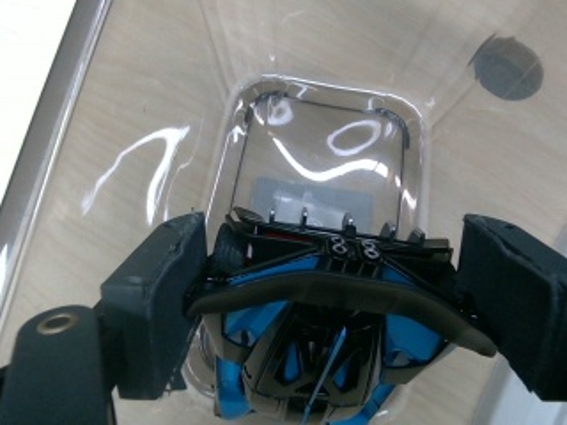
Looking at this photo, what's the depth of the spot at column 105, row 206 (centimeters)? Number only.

22.9

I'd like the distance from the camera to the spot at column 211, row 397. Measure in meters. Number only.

0.203

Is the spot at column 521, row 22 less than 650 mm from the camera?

yes

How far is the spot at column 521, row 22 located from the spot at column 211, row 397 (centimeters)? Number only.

32.0

